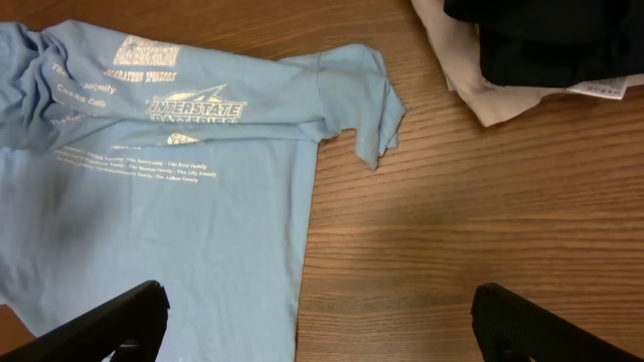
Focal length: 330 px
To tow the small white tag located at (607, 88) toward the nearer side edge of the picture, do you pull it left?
no

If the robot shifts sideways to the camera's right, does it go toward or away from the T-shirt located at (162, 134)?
away from

